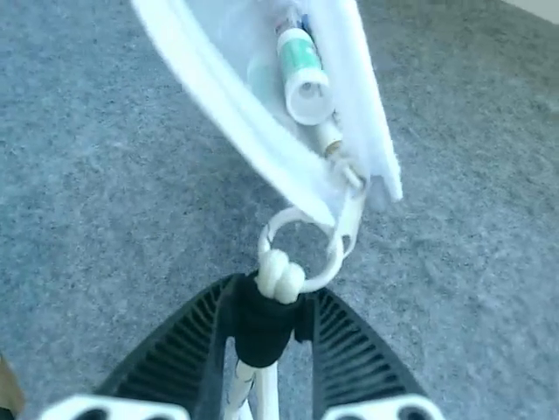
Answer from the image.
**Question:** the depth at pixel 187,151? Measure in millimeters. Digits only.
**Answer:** 275

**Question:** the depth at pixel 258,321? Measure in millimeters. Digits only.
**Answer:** 113

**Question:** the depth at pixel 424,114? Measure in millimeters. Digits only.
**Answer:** 305

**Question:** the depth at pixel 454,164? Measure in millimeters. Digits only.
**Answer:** 277

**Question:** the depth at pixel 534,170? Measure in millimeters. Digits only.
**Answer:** 278

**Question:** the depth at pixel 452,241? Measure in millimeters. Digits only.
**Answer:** 243

